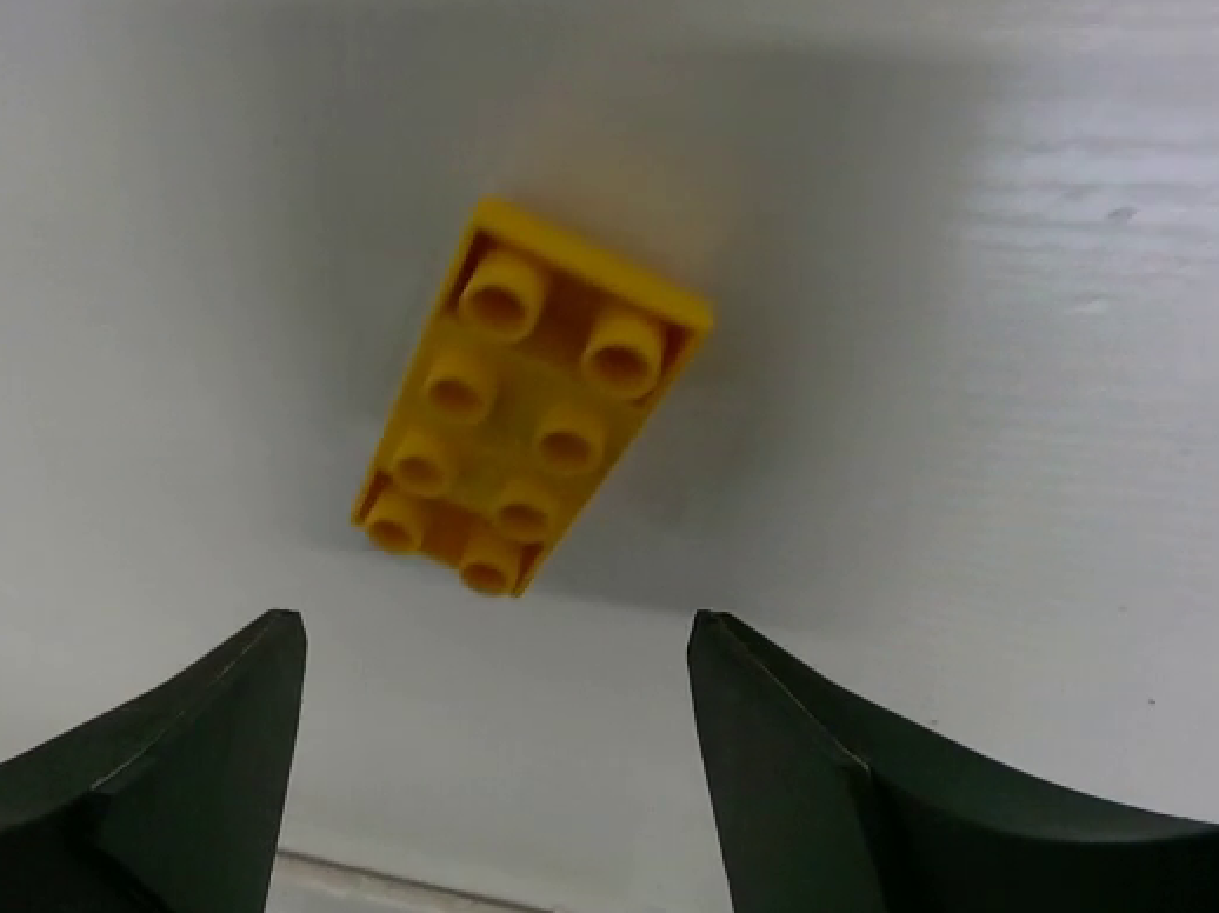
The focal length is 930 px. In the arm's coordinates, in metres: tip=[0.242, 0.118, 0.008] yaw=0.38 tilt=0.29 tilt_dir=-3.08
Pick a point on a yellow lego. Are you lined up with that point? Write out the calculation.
Yellow lego: at (551, 347)
Spot straight below the gripper: (502, 605)
Gap right in the picture ~ 0.006 m
Gap up in the picture ~ 0.051 m
Picture right, in the arm's axes = (cos(yaw), sin(yaw)) = (cos(0.38), sin(0.38)) = (0.929, 0.371)
Picture up, in the arm's axes = (-sin(yaw), cos(yaw)) = (-0.371, 0.929)
Move = gap right * picture right + gap up * picture up = 0.006 * (0.929, 0.371) + 0.051 * (-0.371, 0.929) = (-0.013, 0.050) m
New position = tip + move = (0.242, 0.118) + (-0.013, 0.050) = (0.229, 0.168) m
Distance to move = sqrt((-0.013)**2 + 0.050**2) = 0.052 m
Lined up (within 0.02 m)? 0.052 >= 0.02, so no
